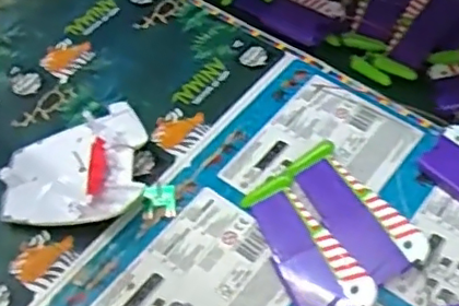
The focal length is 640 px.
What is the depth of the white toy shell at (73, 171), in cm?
50.6
